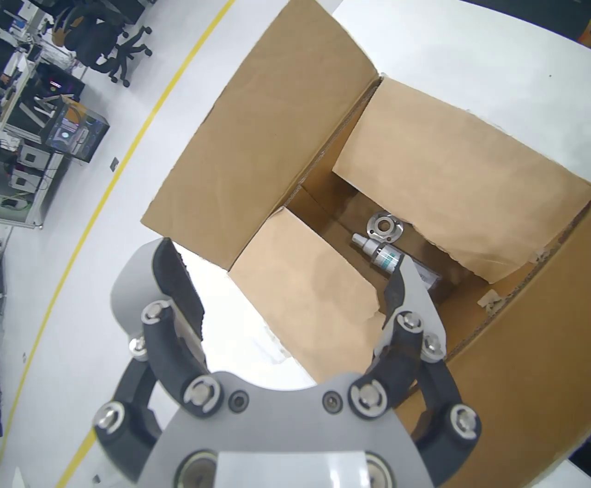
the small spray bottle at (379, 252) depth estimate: 0.34 meters
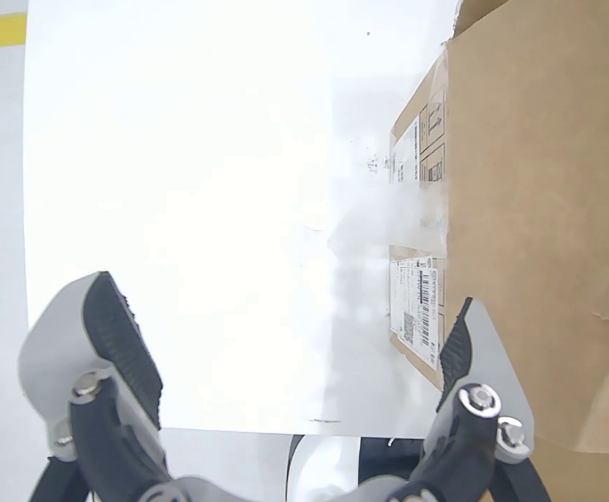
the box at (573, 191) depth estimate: 0.15 meters
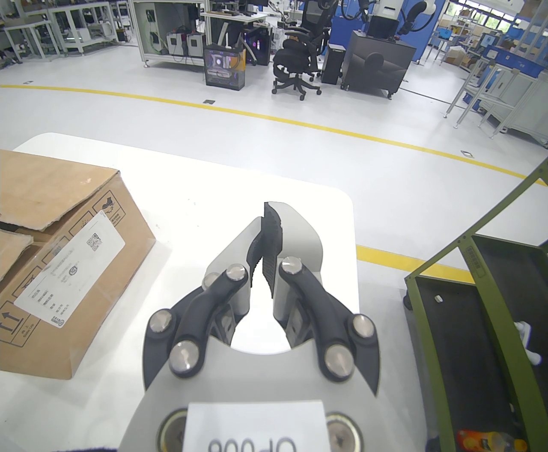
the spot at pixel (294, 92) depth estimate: 2.72 meters
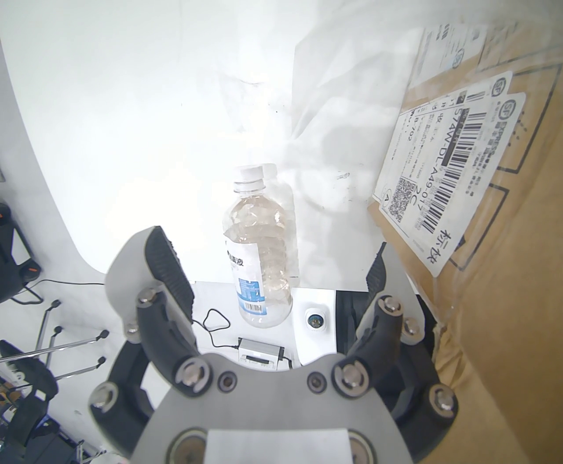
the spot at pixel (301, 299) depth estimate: 0.64 meters
